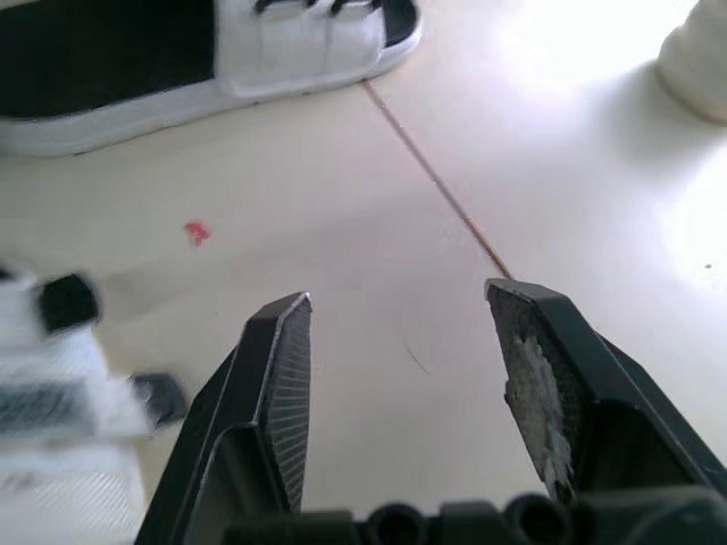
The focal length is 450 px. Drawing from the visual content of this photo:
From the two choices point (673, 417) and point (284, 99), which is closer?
point (673, 417)

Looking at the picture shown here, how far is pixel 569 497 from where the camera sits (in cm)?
6.8

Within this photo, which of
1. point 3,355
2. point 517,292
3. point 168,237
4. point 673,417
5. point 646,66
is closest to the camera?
point 673,417

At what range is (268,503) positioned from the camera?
0.07 m

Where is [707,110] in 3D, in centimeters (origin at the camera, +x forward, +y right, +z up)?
(32.4, 25.6, 12.6)

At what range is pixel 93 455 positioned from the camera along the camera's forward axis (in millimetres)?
155

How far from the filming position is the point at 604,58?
0.34 meters

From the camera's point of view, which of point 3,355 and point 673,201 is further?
point 673,201

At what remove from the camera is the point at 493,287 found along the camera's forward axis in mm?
99

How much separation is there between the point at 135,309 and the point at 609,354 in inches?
7.03

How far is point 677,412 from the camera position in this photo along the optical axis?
0.06 metres

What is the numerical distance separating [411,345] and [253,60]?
0.17m

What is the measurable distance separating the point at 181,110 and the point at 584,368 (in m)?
0.23

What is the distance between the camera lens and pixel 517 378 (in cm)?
8.4

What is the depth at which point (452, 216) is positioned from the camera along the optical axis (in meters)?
0.24

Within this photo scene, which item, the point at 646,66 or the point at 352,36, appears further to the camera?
the point at 646,66

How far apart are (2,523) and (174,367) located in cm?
6.8

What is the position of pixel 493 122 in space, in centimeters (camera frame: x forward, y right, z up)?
(28.0, 8.2, 10.0)

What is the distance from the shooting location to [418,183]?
24.4cm

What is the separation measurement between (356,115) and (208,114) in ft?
0.27

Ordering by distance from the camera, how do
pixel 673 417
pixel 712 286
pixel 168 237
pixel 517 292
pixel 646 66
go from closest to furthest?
pixel 673 417, pixel 517 292, pixel 168 237, pixel 712 286, pixel 646 66

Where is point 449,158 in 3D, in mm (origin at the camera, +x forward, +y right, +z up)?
(258, 49, 70)

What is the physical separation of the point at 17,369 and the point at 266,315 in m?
0.12
